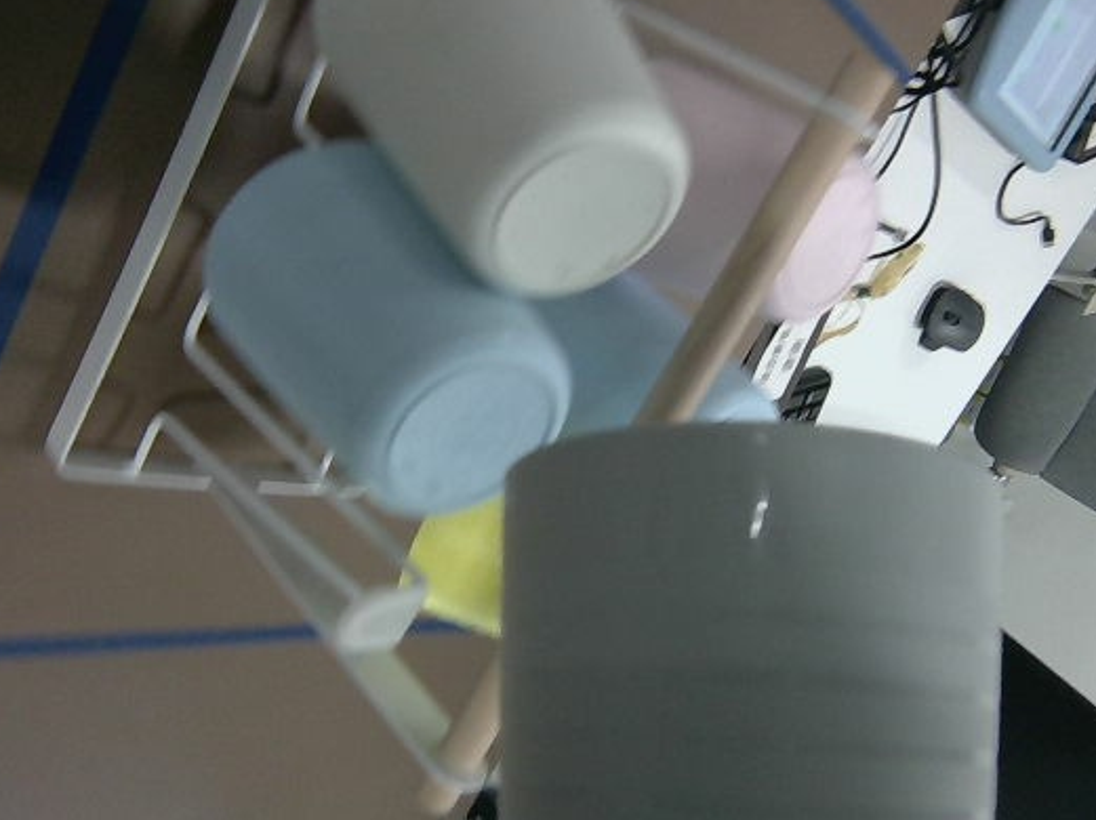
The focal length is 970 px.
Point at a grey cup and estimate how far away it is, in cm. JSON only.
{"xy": [747, 675], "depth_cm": 10.4}
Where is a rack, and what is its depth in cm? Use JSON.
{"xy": [135, 383], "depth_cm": 34.4}
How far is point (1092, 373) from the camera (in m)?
1.980
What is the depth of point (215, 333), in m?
0.354
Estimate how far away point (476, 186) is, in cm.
20.7
